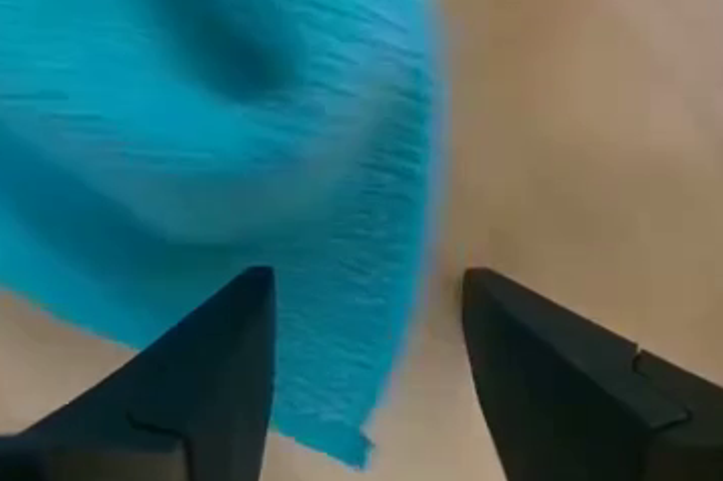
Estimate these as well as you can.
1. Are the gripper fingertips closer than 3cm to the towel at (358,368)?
yes
